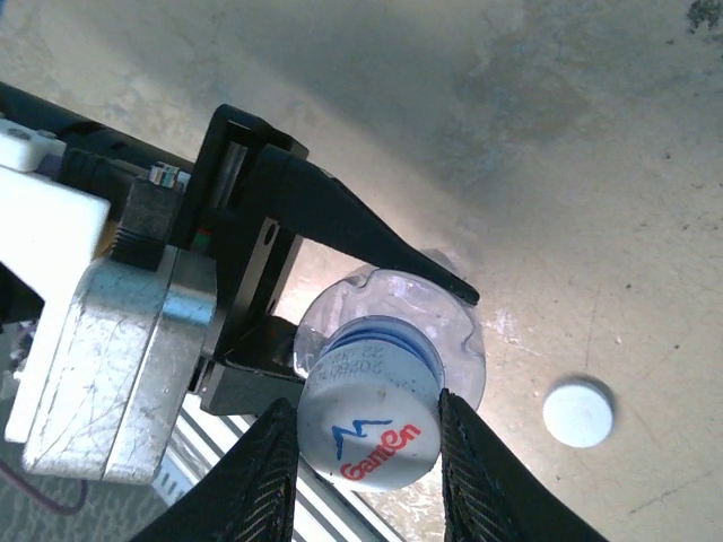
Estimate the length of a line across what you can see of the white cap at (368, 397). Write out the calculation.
Actual span ≈ 3.3 cm
Opposite edges: (368, 340), (368, 490)
Span in the image = 490 − 340 = 150 px
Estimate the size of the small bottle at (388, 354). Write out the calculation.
Actual span ≈ 5.5 cm
Opposite edges: (384, 269), (396, 488)
Span in the image = √((396 − 384)² + (488 − 269)²) = 219 px
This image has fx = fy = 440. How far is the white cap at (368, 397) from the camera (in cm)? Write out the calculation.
Depth = focal length × actual span / span in the image = 440 × 3.3 / 150 = 9.7 cm
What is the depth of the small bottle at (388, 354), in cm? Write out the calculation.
Depth = focal length × actual span / span in the image = 440 × 5.5 / 219 = 11.1 cm
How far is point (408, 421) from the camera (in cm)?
9.3
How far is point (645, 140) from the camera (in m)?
0.259
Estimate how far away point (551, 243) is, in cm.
28.1
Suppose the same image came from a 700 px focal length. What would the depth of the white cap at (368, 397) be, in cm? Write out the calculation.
Depth = focal length × actual span / span in the image = 700 × 3.3 / 150 = 15.4 cm
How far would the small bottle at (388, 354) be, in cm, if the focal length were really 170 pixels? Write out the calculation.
Depth = focal length × actual span / span in the image = 170 × 5.5 / 219 = 4.3 cm
